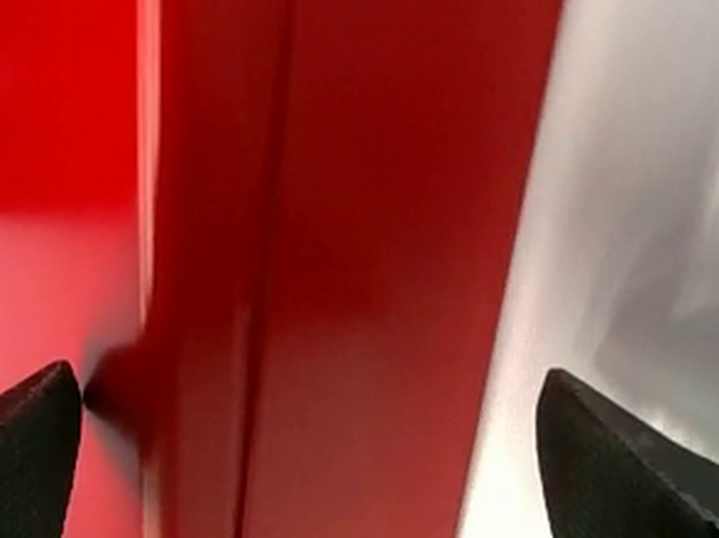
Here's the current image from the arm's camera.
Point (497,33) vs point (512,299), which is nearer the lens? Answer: Point (497,33).
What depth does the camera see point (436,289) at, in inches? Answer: About 6 inches.
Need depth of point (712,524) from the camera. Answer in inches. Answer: About 3 inches.
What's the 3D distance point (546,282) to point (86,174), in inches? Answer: About 3 inches.
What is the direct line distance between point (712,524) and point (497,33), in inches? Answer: About 3 inches.
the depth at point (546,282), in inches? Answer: About 6 inches.
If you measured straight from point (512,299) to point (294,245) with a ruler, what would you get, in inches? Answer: About 2 inches.
